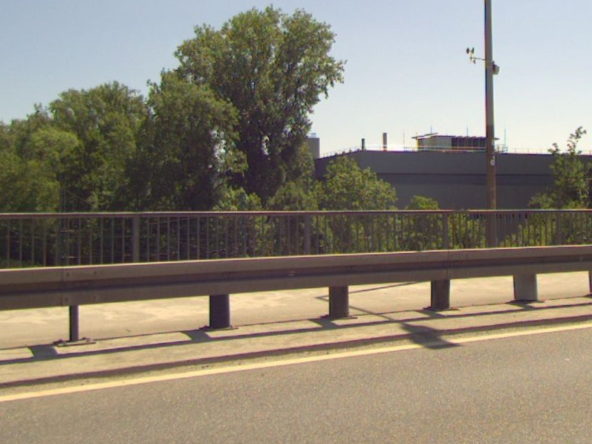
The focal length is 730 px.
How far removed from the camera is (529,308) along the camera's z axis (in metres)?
8.11

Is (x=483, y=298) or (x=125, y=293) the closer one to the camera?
(x=125, y=293)

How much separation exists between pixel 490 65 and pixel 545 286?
433cm

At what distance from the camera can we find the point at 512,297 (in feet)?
28.9

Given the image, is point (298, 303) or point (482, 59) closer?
point (298, 303)

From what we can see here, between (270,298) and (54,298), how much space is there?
3.26 metres

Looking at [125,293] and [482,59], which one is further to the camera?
[482,59]

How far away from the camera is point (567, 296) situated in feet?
29.1

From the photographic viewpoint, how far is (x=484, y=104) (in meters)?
12.4

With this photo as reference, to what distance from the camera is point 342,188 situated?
6388 cm

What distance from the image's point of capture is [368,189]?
6325 cm

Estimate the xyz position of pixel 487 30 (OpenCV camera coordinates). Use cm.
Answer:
(332, -319, 1238)

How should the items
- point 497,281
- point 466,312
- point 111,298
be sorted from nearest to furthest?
point 111,298 < point 466,312 < point 497,281

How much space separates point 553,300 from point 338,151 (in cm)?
6014

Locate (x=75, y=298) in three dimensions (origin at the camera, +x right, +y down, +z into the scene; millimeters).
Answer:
(-1772, 589, 5993)

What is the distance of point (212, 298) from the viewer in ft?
22.5

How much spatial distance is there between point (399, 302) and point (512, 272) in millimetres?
1520

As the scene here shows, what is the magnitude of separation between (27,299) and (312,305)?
10.8 ft

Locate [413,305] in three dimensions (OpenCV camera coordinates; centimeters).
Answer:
(132, 89, 820)

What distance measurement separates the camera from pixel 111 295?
612 cm

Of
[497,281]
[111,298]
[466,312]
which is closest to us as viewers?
[111,298]

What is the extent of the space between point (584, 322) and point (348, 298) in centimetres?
263

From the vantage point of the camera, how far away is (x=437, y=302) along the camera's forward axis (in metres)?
8.16
